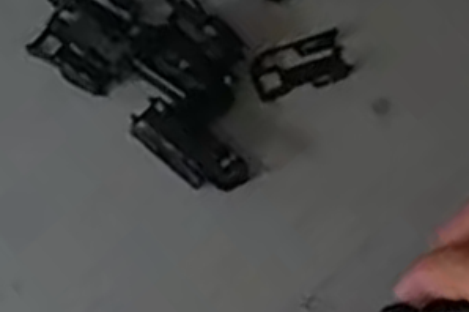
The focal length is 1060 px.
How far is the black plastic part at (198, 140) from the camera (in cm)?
41.9
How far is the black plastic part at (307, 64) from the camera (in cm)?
43.9
